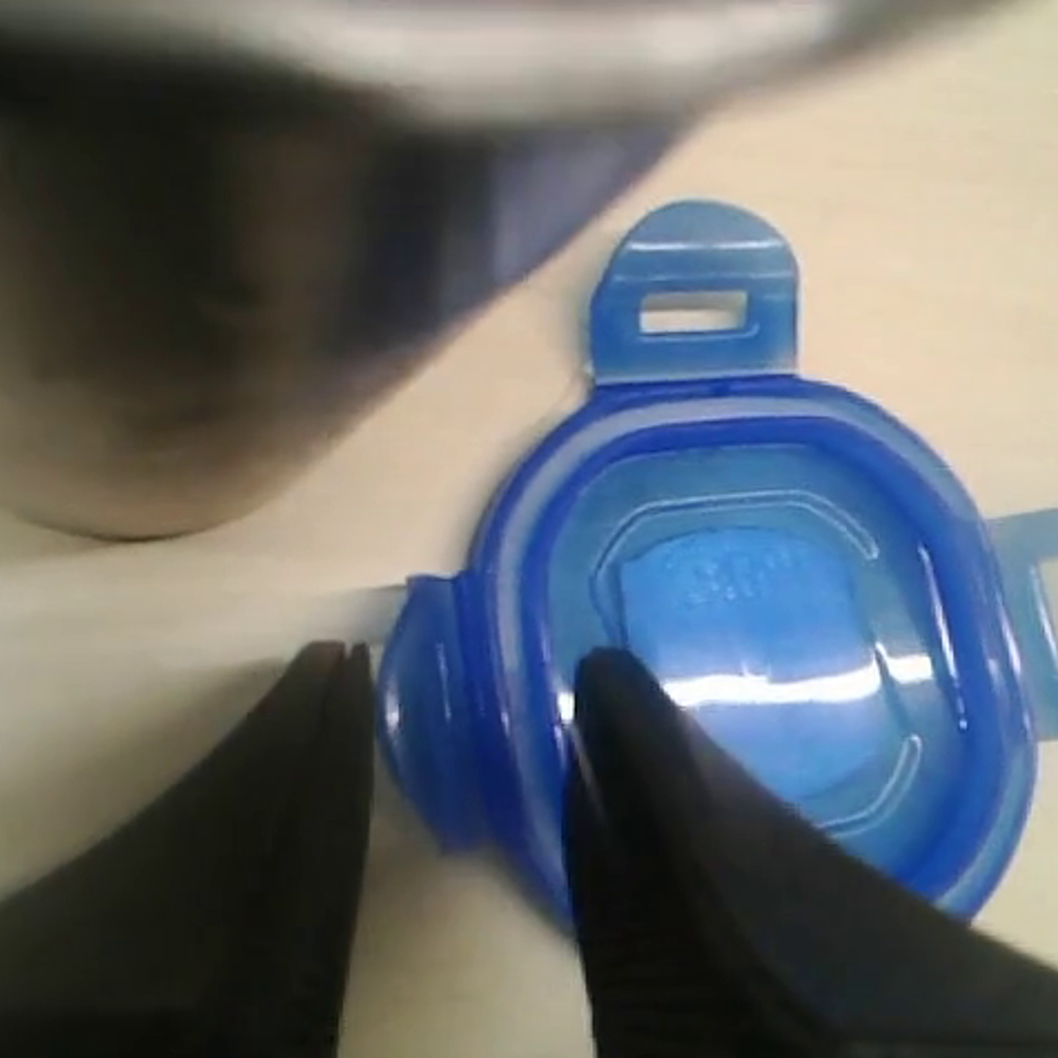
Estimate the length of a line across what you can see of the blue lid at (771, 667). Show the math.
Actual span ≈ 9.1 cm
Endpoints: (522, 465), (1008, 859)
Apparent span = √((1008 − 522)² + (859 − 465)²) = 626 px
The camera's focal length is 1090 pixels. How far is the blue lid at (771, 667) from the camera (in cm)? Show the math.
Distance = focal length × actual span ÷ apparent span = 1090 × 9.1 ÷ 626 = 15.8 cm
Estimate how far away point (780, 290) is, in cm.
17.7
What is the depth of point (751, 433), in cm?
16.9
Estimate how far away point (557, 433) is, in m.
0.160
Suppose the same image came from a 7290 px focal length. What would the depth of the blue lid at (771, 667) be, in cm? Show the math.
Distance = focal length × actual span ÷ apparent span = 7290 × 9.1 ÷ 626 = 106.0 cm
